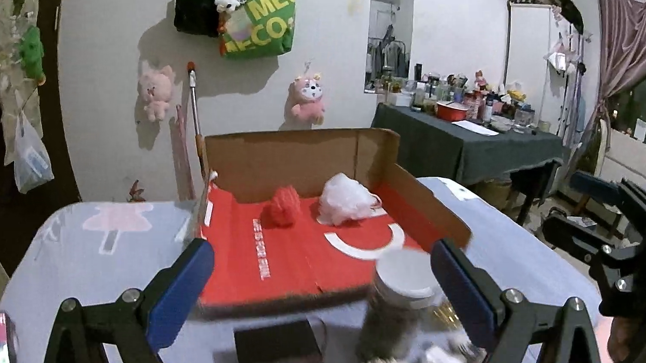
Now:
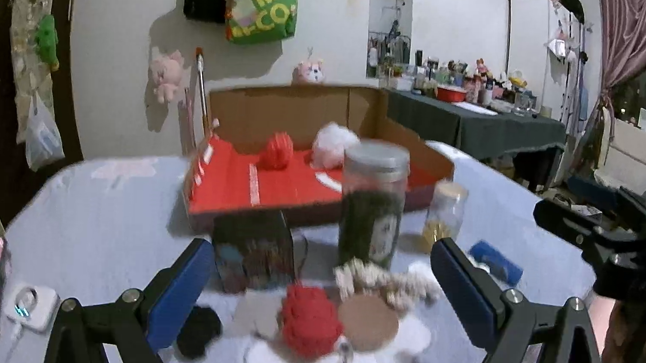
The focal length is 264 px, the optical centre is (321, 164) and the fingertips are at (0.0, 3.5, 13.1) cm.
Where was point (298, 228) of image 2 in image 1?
[313, 312]
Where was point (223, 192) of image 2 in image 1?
[228, 258]
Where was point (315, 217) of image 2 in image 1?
[330, 299]
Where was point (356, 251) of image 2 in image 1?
[379, 350]
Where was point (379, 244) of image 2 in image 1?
[401, 343]
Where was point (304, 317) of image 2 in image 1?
out of view
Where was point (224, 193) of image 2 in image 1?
[229, 260]
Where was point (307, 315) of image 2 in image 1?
out of view
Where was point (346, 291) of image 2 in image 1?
out of view
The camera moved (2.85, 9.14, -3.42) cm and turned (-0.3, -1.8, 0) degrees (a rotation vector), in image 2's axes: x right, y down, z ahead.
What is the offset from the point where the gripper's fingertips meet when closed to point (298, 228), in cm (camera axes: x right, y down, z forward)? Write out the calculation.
In image 1: (313, 312)
Lens distortion: too large to triangulate
Depth ≈ 31.3 cm
Right of the camera ≈ -2.9 cm
Down from the camera ≈ 7.7 cm
From the fingertips = (right, down, depth) - fingertips = (-2.9, 7.7, 31.3) - (0.0, 3.5, 13.1) = (-2.9, 4.2, 18.2) cm
Would closing now pinch that exact spot? no
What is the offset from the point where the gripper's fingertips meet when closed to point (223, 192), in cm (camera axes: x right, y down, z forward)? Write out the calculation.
In image 1: (228, 258)
Lens distortion: too large to triangulate
Depth ≈ 35.9 cm
Right of the camera ≈ -14.1 cm
Down from the camera ≈ 4.0 cm
From the fingertips = (right, down, depth) - fingertips = (-14.1, 4.0, 35.9) - (0.0, 3.5, 13.1) = (-14.1, 0.5, 22.8) cm
Would closing now pinch that exact spot? no
